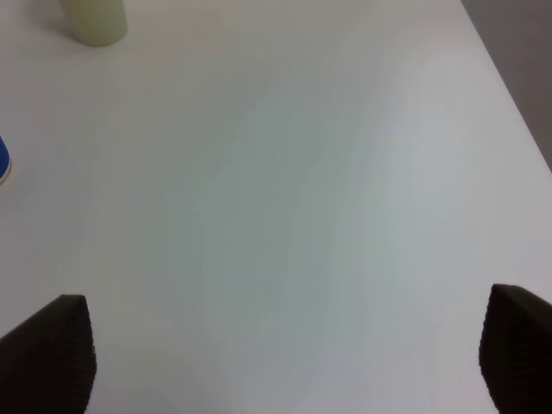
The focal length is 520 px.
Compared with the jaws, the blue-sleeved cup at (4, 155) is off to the left.
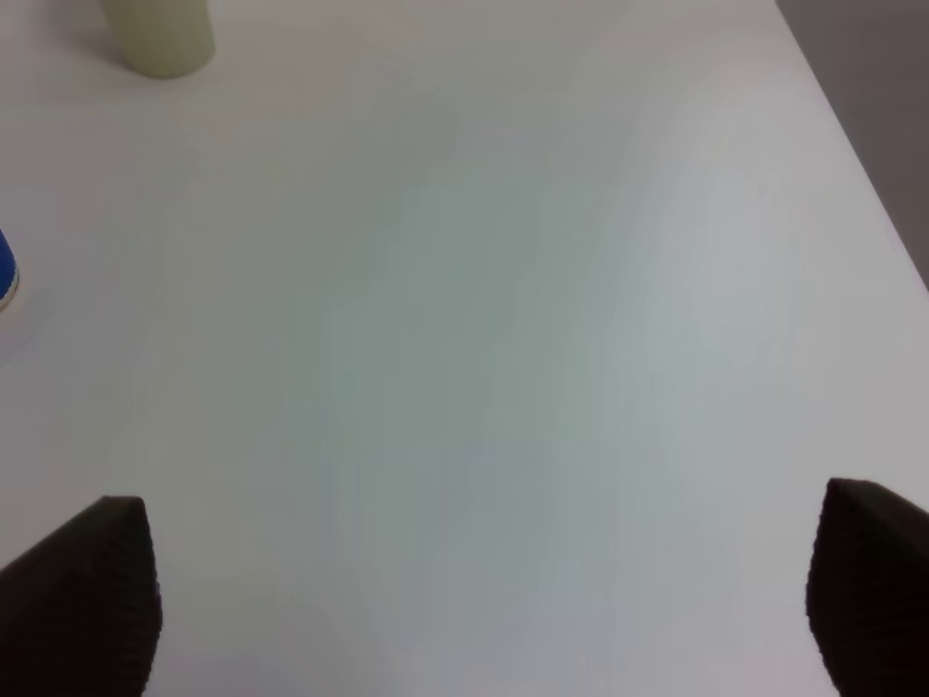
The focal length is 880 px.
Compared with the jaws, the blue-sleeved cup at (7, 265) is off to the left.
